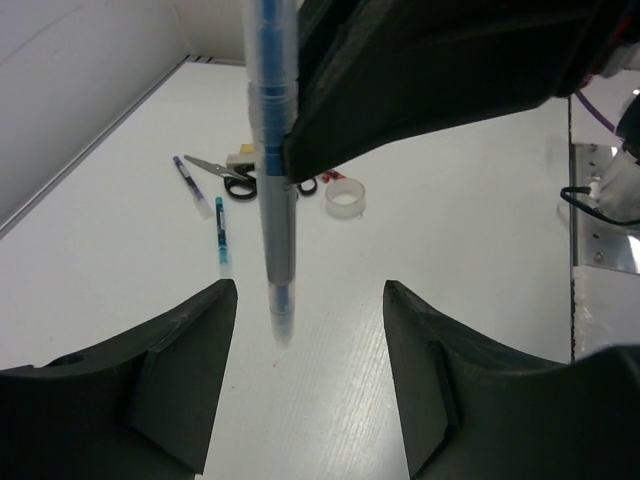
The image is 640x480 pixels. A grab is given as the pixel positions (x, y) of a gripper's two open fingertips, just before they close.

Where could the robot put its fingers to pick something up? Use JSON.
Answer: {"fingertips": [[318, 201], [374, 197]]}

